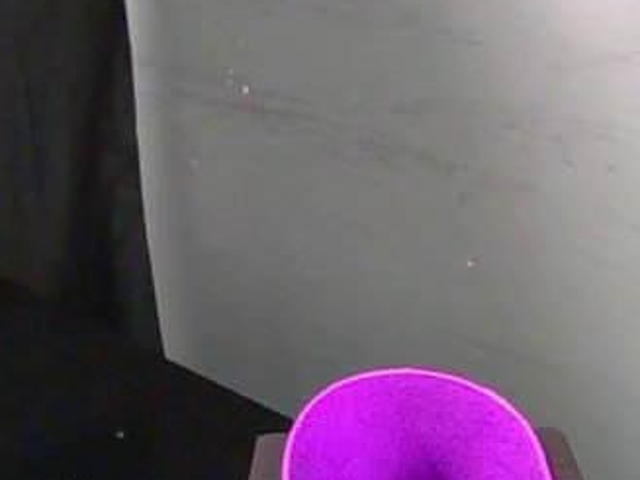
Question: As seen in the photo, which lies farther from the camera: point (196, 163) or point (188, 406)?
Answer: That's point (196, 163).

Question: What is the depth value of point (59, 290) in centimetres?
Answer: I'd estimate 104.1 centimetres.

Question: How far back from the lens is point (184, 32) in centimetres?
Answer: Its depth is about 97.2 centimetres.

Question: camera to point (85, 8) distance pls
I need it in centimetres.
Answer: Looks like 92.2 centimetres.

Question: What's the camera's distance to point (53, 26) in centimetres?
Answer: Roughly 93.6 centimetres.

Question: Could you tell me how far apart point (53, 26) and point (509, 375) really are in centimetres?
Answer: roughly 67.5 centimetres

